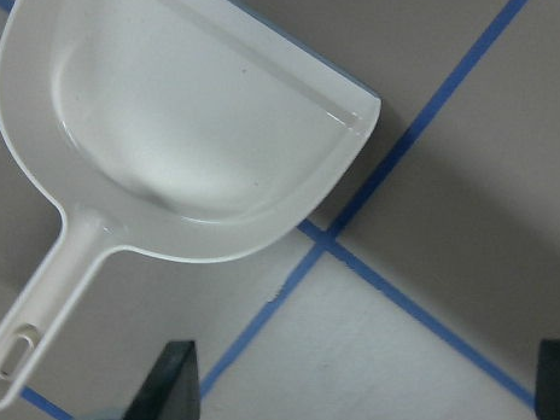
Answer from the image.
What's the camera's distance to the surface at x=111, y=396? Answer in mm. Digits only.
447

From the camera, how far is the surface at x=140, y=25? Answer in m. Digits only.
0.398

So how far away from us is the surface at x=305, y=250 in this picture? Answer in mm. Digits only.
425

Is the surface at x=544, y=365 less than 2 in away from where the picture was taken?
no

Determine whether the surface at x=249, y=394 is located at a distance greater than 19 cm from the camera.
yes

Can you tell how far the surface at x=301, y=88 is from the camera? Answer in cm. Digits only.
39.9

